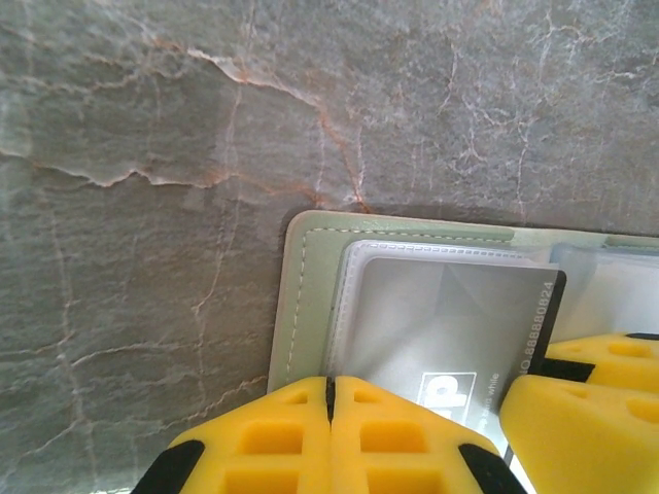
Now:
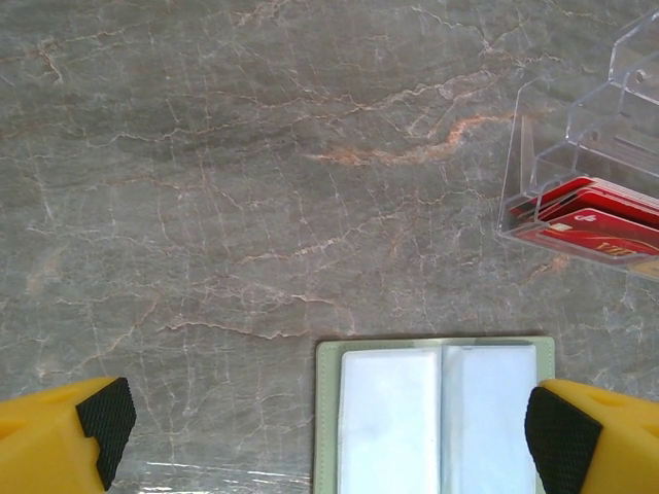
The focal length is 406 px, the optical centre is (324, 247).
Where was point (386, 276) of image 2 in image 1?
[465, 60]
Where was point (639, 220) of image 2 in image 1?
out of view
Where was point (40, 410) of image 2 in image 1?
on the gripper
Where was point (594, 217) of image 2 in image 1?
out of view
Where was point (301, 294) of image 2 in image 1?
[220, 55]
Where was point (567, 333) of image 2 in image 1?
out of view
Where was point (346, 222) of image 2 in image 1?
out of view
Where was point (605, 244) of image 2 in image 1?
out of view
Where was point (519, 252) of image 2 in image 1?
out of view
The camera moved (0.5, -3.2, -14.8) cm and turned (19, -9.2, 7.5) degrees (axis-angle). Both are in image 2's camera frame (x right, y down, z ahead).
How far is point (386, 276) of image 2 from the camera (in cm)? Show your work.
Same point in image 1: (465, 60)
Lens distortion: small
With the camera's turn undone = (465, 60) rotated by (-19, 9.2, -7.5) degrees = (508, 180)
Shift in x = 508 − 386 = 122 px
Pixels from centre = 508 − 324 = 184 px
Depth = (focal length × move right − pixels from centre × move ahead) / shift = (406 × 0.5 − 184 × (-14.8)) / 122 = (203 − (-2723.2)) / 122 = 2926.2 / 122 = 24.0 cm
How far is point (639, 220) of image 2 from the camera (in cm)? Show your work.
Same point in image 1: out of view, so can't triangulate
Estimated depth ≈ 23.1 cm
